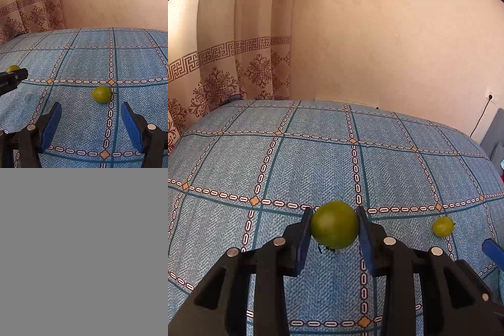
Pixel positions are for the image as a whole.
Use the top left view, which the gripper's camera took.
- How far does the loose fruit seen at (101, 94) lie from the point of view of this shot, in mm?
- Roughly 177 millimeters.
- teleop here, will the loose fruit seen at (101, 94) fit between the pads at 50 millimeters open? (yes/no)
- Yes.
